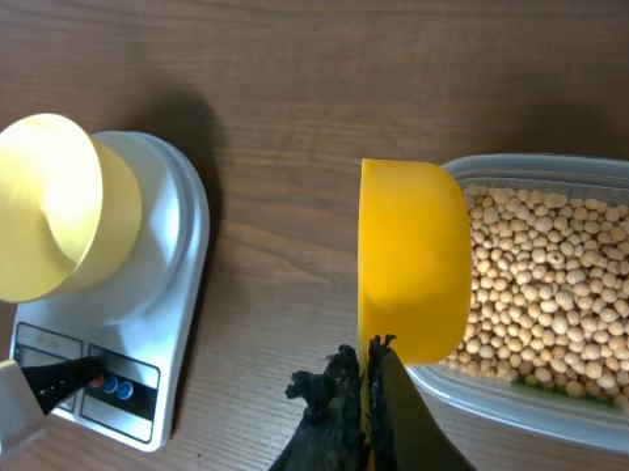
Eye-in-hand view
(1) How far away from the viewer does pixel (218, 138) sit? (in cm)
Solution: 33.6 cm.
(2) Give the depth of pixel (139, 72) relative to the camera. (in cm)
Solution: 37.5 cm.
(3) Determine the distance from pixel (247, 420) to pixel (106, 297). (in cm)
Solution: 13.0 cm.
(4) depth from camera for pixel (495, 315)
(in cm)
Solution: 20.1 cm.
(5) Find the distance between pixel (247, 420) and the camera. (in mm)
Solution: 296 mm.
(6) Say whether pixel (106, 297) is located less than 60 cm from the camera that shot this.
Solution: Yes.
